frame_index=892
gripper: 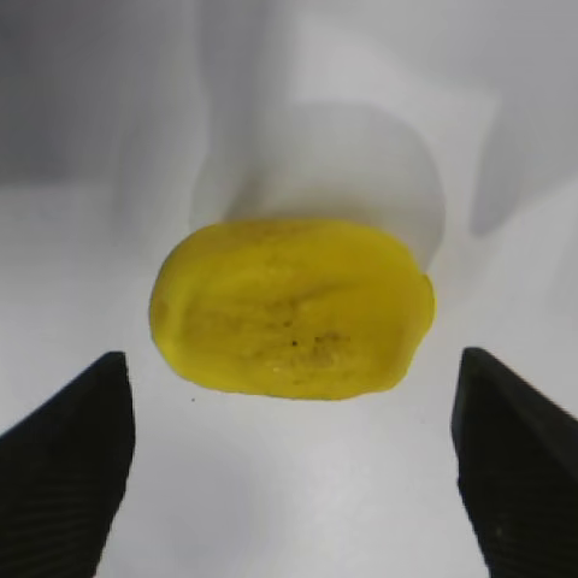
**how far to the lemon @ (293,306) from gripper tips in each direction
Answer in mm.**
Right by 1 mm; up by 14 mm; forward by 11 mm.

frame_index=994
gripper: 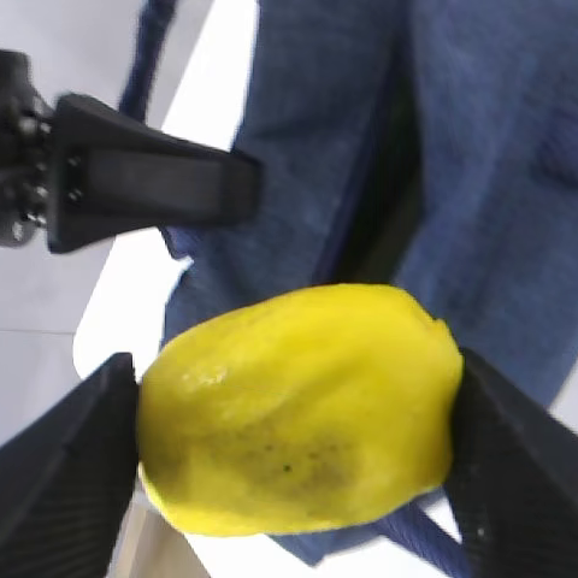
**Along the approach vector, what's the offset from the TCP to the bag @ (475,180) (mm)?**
Approx. 68 mm.

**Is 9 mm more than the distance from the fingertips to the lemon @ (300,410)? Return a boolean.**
False

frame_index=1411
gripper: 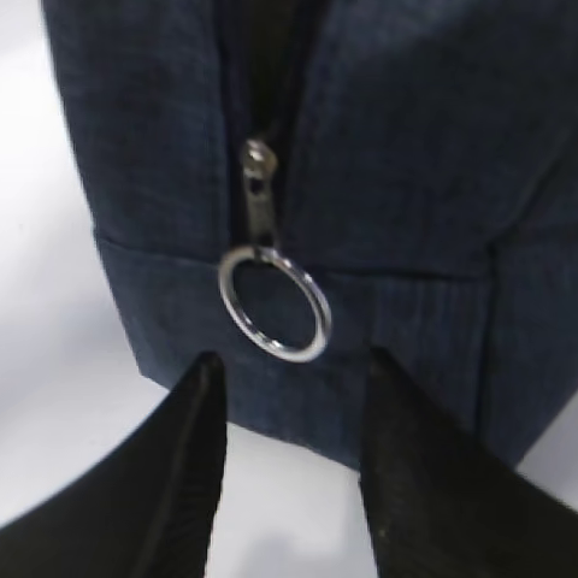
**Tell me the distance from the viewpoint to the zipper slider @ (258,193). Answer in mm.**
Approx. 120 mm.

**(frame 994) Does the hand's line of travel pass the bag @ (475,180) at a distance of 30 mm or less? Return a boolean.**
False

